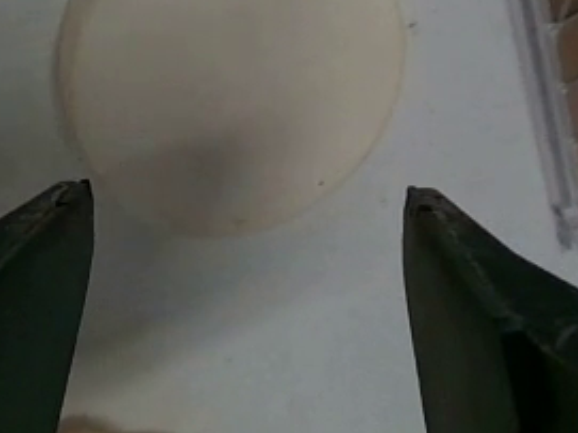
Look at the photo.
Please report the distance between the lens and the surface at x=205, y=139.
217 millimeters
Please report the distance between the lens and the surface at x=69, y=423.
238 millimeters
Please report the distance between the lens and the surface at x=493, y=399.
87 millimeters
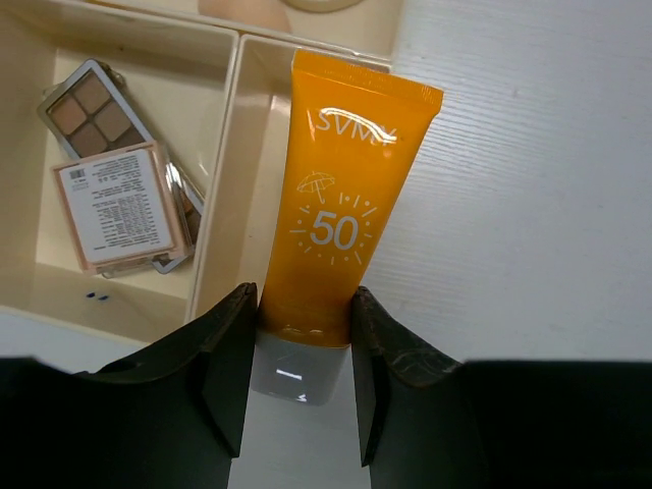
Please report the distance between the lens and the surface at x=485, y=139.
252 millimeters
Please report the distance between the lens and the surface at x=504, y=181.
254 millimeters
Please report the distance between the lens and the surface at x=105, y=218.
239 millimeters
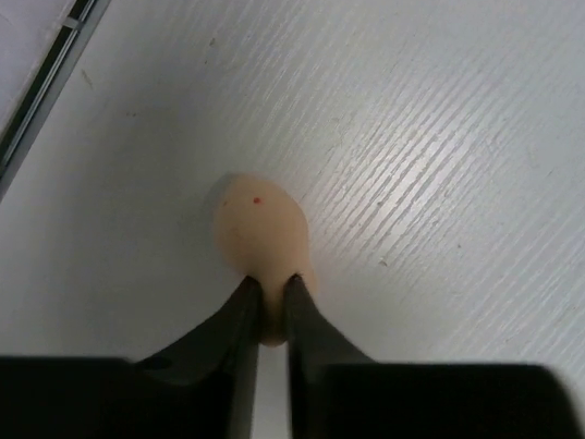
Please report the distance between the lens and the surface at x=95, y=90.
152 millimeters
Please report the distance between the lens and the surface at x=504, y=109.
156 millimeters
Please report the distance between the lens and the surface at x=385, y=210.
161 millimeters
